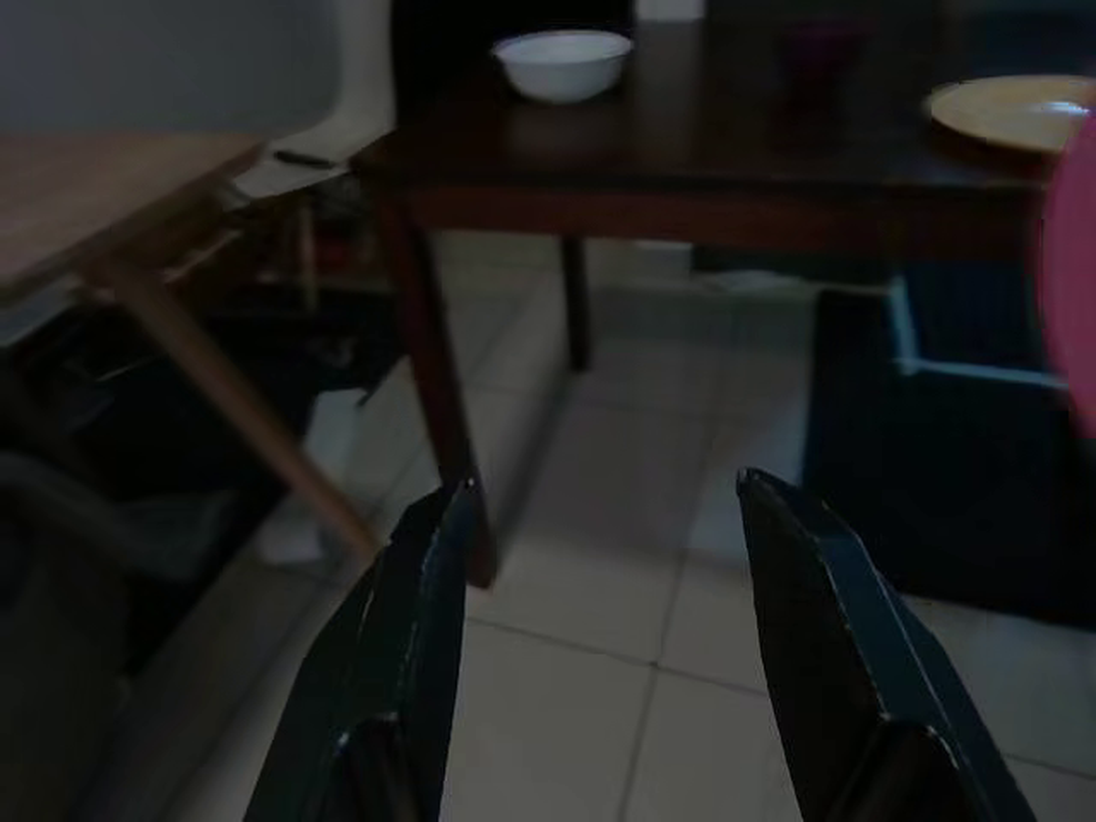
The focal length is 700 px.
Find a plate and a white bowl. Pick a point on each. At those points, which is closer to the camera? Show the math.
Plate: at (990, 115), depth: about 57.3 cm
White bowl: at (557, 67), depth: about 73.2 cm
Comparison: 57.3 < 73.2
Closer: plate
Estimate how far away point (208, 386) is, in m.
0.745
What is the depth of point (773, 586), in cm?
9.4
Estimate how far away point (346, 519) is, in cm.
87.3
